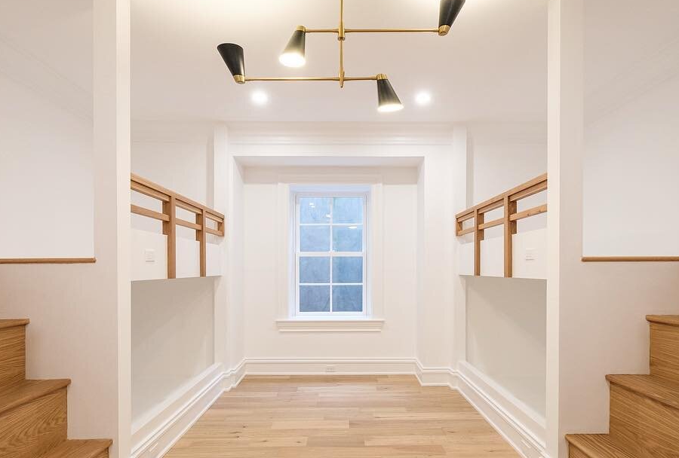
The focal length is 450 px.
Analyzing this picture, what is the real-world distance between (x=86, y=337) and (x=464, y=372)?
3.09 metres

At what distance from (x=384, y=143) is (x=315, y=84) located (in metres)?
1.15

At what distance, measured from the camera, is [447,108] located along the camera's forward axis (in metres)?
4.02

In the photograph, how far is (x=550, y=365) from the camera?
222 cm

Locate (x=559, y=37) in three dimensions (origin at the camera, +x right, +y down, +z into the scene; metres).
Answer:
(1.05, -0.91, 2.26)

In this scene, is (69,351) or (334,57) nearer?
(69,351)

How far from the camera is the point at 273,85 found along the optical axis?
3503mm

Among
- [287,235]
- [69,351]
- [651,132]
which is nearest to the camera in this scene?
[69,351]

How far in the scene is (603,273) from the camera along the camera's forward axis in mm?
2165

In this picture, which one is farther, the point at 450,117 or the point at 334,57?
the point at 450,117

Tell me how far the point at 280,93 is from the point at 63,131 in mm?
1758

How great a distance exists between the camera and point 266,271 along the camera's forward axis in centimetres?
479

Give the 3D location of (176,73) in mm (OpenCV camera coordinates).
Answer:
(-1164, -1093, 3289)

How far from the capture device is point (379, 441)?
2.78 m

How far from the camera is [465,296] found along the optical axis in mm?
4266

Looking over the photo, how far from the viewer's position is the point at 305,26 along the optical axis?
2.69 meters

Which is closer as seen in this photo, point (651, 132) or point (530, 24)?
point (530, 24)

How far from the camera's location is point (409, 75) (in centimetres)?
332

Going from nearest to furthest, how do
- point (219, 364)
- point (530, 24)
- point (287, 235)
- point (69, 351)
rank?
point (69, 351), point (530, 24), point (219, 364), point (287, 235)

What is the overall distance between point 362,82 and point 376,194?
153cm

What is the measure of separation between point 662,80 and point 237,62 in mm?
2849

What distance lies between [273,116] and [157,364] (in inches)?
100

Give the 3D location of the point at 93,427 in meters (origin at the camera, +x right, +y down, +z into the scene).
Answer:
(-1.15, 0.93, 2.04)
